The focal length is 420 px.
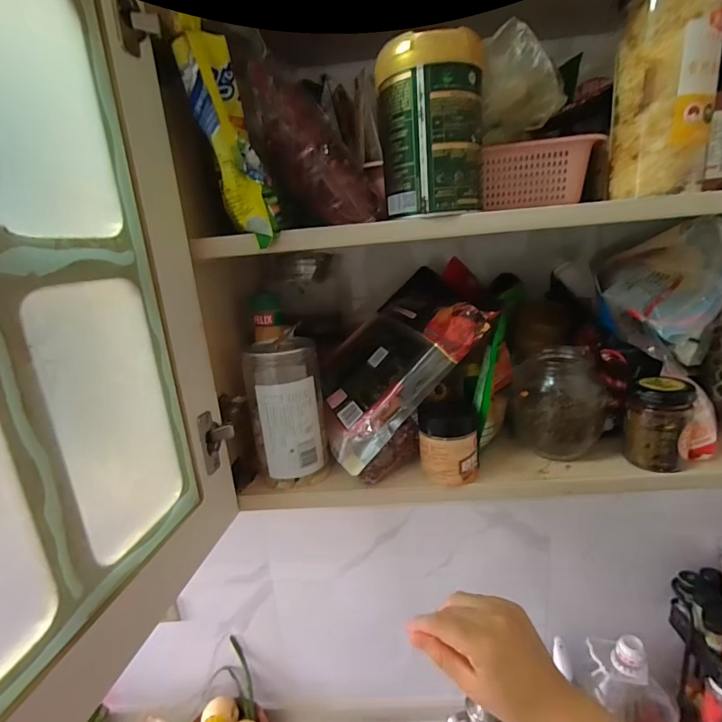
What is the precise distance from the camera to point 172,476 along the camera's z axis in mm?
357

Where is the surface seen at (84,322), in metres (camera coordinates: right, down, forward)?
(-0.184, -0.025, 0.277)

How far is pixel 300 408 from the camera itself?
1.447 ft

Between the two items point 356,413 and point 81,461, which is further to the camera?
point 356,413

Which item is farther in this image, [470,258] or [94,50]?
[470,258]

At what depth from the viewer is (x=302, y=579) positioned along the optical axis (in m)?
0.855

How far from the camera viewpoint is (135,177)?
0.317 metres

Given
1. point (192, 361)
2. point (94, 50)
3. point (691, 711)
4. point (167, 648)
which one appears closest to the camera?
point (94, 50)

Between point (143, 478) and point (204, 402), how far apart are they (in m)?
0.090

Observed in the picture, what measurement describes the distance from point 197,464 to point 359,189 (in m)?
0.310

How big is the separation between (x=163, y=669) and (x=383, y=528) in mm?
650

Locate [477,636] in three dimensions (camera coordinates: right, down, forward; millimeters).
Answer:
(94, 221, 334)

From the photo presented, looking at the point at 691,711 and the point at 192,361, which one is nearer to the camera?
the point at 192,361

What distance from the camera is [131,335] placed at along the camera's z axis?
318 millimetres

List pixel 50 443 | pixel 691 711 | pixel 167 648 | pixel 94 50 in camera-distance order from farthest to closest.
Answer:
pixel 167 648
pixel 691 711
pixel 94 50
pixel 50 443

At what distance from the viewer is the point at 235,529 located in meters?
0.816

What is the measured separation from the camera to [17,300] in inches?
9.12

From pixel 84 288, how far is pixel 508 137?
0.426m

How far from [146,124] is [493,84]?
31.4 centimetres

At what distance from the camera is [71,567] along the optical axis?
0.849ft

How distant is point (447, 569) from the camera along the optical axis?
856mm

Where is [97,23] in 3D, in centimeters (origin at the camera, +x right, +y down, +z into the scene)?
(-17.8, -22.8, 28.3)

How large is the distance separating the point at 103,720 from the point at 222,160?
1098 mm
